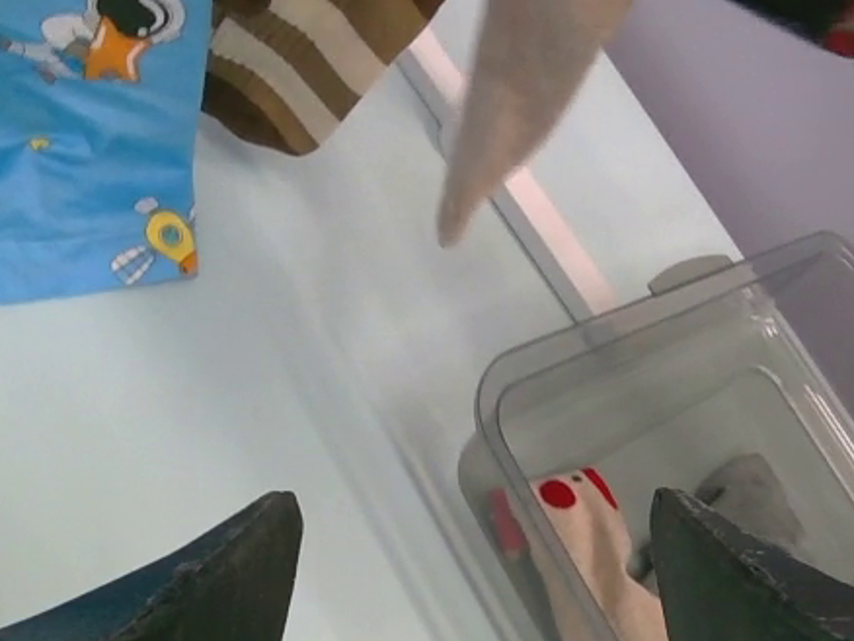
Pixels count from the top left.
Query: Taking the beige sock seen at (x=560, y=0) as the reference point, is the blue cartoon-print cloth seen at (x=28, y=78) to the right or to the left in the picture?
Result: Left.
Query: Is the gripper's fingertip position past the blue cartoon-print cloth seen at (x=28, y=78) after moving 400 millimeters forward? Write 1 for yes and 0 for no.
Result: 1
